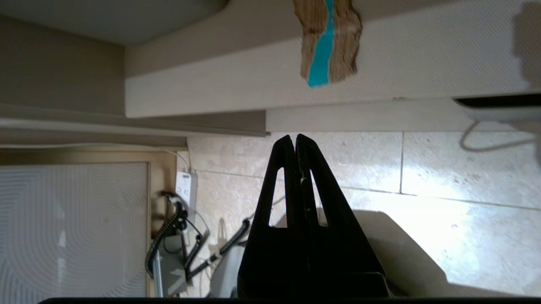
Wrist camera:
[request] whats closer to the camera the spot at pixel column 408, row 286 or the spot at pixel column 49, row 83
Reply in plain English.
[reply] The spot at pixel column 49, row 83 is the nearer one.
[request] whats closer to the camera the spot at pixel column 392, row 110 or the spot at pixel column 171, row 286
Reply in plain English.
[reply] The spot at pixel column 392, row 110 is the nearer one.
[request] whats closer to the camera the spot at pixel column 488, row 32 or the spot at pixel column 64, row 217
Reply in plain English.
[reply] The spot at pixel column 488, row 32 is the nearer one.
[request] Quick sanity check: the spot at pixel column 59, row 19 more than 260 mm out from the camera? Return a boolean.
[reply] true
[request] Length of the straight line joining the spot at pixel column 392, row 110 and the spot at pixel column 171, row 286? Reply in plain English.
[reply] It comes to 960 mm.
